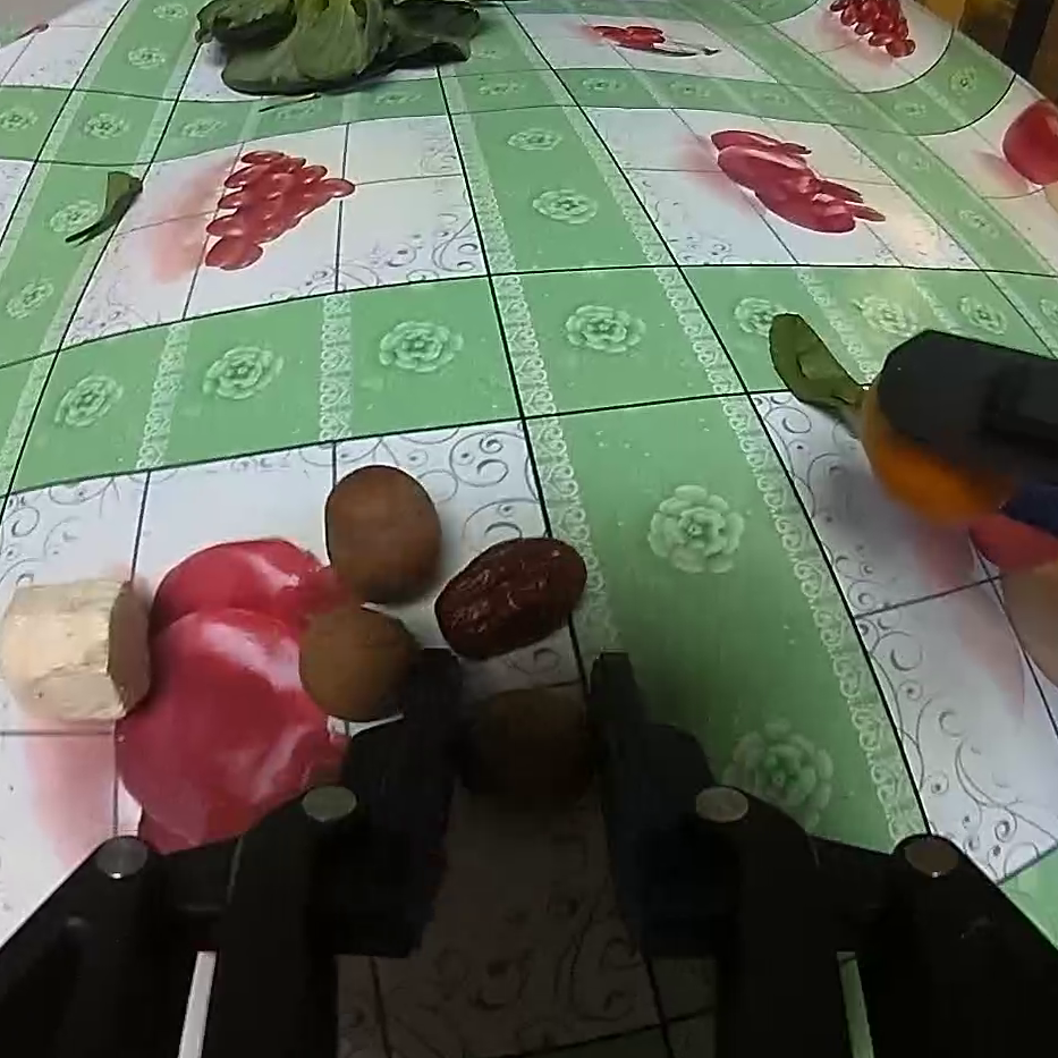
Toward which side of the frame must the pale chunk be moved to get to the small brown fruit seen at (531, 743)? Say left or right.
Options: left | right
Answer: right
quick one: does the dark red date move right or left to get to the pale chunk?
Options: left | right
Answer: left
In terms of width, is the dark red date larger than 4 cm?
Options: No | Yes
Answer: No
